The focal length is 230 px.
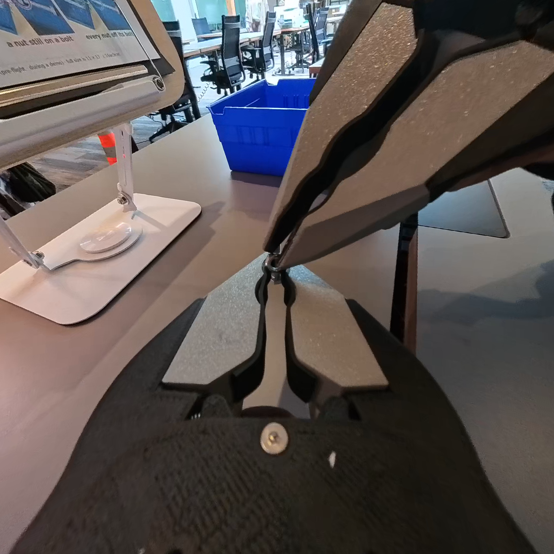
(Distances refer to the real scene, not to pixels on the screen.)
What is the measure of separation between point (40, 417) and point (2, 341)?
107mm

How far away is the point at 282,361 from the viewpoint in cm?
18.9

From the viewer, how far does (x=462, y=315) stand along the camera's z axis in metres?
0.205

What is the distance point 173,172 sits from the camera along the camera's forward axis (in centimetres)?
45.3

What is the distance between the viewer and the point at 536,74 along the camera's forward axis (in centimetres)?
6.2

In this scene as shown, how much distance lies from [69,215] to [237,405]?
1.358 ft

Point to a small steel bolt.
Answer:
(276, 278)

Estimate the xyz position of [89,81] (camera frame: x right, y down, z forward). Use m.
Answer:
(-0.159, -0.166, 0.198)

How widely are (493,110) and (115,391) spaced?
0.130m

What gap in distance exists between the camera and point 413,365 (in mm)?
69

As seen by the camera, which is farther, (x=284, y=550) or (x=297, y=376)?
(x=297, y=376)

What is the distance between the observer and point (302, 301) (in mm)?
95

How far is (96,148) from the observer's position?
2999 millimetres

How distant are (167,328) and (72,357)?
0.196 metres

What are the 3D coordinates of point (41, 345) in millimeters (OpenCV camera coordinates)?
(-219, 63, 216)

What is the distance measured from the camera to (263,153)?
1.260 ft

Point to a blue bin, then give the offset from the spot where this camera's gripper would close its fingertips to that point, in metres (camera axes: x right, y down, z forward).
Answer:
[258,135], offset (-0.029, -0.206, 0.210)

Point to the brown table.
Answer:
(179, 168)

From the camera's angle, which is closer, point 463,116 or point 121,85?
point 463,116

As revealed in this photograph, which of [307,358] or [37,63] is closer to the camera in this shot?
[307,358]
